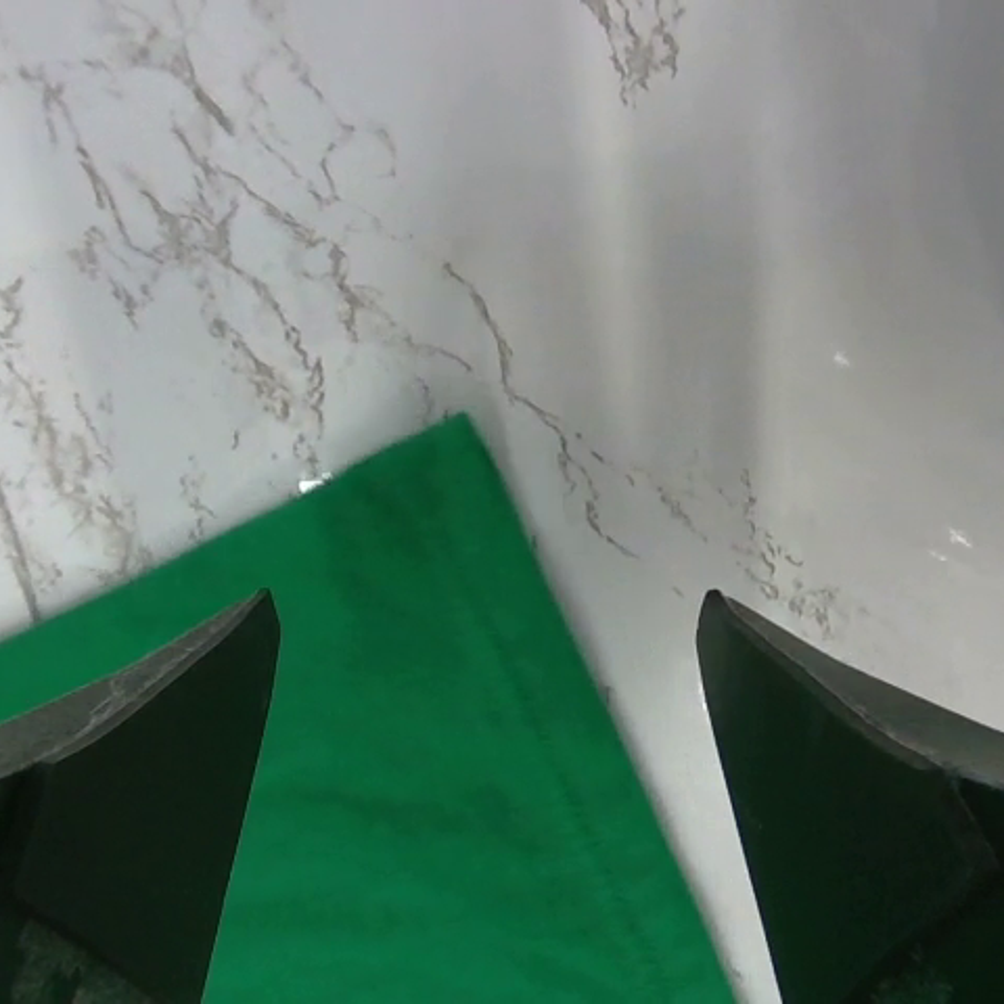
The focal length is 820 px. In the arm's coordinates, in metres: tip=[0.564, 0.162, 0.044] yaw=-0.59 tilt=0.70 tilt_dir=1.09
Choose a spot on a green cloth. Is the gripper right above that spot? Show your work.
Green cloth: pixel (452, 841)
Where the gripper would land: (494, 581)
Gap right in the picture ~ -0.010 m
Gap up in the picture ~ -0.063 m
Picture right, in the arm's axes = (cos(yaw), sin(yaw)) = (cos(-0.59), sin(-0.59)) = (0.831, -0.556)
Picture up, in the arm's axes = (-sin(yaw), cos(yaw)) = (0.556, 0.831)
Move = gap right * picture right + gap up * picture up = -0.010 * (0.831, -0.556) + (-0.063) * (0.556, 0.831) = (-0.043, -0.047) m
Goal = tip + move = (0.564, 0.162) + (-0.043, -0.047) = (0.521, 0.115) m
Distance to move = sqrt((-0.043)**2 + (-0.047)**2) = 0.064 m
Lined up (within 0.02 m)? 0.064 >= 0.02, so no
